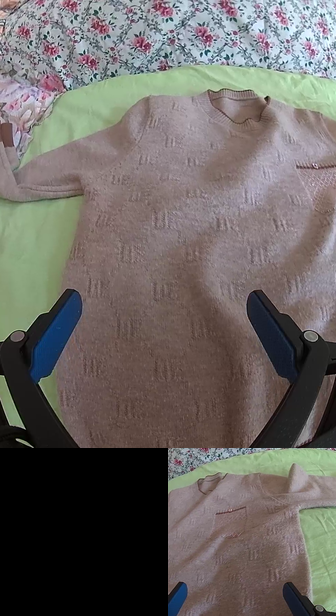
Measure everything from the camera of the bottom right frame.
Operator: Tell me the distance from the camera to the small chest pocket at pixel 231,523. (Unit: centimetres) Tell me briefly.
Robot: Looks like 25.2 centimeters.
Operator: Compute the depth of the beige knit sweater at pixel 228,557 in camera coordinates. (Unit: centimetres) Tell me briefly.
Robot: Looks like 19.9 centimeters.
Operator: Say which is more distant from the camera: the spot at 265,593 or the spot at 222,449. Tell me briefly.
Robot: Looks like the spot at 222,449.
